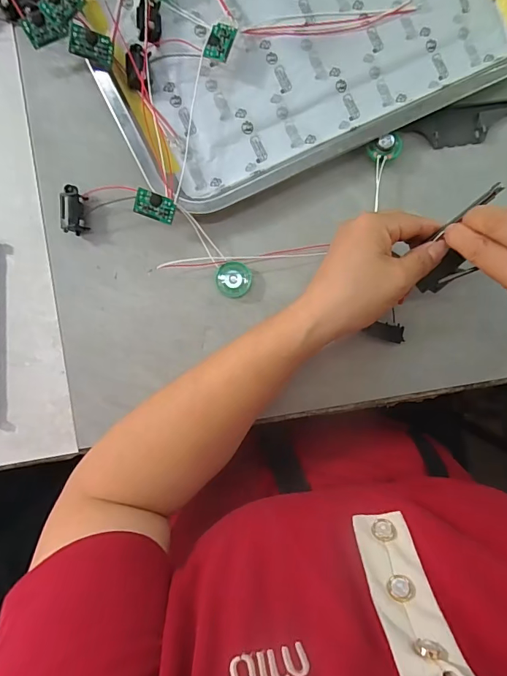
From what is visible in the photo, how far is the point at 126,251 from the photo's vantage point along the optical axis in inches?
13.46

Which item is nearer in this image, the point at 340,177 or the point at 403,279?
the point at 403,279

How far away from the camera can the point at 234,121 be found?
0.340 metres

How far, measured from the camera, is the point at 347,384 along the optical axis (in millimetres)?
341

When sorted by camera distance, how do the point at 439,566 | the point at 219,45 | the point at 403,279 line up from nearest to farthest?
the point at 439,566 < the point at 403,279 < the point at 219,45

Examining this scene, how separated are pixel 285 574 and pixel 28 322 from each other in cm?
26.3

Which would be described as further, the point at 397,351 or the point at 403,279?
the point at 397,351

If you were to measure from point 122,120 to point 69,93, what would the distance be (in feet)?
0.195

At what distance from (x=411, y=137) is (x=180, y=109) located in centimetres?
18.9

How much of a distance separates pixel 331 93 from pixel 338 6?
0.073 meters

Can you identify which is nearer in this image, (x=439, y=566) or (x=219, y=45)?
(x=439, y=566)

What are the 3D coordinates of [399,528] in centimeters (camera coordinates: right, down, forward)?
(8.7, 11.2, 24.1)

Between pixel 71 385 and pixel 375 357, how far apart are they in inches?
9.57

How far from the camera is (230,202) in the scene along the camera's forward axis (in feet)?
1.067

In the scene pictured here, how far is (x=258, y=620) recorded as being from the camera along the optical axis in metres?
0.198

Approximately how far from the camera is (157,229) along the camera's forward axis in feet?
1.114

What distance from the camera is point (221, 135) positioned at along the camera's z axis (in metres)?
0.340

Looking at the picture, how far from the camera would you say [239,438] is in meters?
0.310

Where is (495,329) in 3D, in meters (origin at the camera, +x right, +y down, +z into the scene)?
(0.209, -0.007, 0.344)

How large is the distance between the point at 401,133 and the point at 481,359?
20.2 cm

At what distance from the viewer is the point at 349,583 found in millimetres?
210

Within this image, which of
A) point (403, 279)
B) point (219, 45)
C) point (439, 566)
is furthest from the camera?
point (219, 45)

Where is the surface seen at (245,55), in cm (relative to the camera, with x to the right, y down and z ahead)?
(-0.6, -22.9, 33.9)
